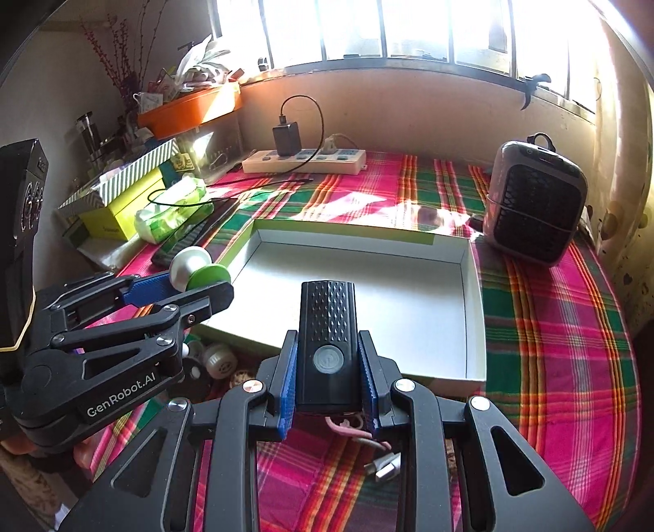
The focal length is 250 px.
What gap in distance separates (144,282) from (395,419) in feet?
0.507

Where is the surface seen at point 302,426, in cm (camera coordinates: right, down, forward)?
(-1.7, 10.9, 15.8)

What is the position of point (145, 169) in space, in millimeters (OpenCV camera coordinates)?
(-345, -201, 361)

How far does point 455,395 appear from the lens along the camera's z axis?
0.151 metres

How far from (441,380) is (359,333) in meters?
0.073

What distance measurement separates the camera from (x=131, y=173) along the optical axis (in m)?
0.331

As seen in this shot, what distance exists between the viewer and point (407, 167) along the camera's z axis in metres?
0.434

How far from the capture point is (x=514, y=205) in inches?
7.93

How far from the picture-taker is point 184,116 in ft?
1.317

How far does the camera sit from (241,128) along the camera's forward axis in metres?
0.588

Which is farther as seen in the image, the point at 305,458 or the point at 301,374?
the point at 305,458

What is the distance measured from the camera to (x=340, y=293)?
4.79 inches

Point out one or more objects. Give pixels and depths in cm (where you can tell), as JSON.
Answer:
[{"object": "usb cable", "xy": [384, 465]}, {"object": "black bike light", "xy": [329, 323], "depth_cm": 11.2}]

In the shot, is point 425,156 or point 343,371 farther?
point 425,156

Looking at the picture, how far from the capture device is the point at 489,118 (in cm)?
35.9

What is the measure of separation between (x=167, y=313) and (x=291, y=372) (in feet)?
0.212

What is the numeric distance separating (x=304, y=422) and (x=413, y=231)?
0.644ft

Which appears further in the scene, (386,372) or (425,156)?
(425,156)
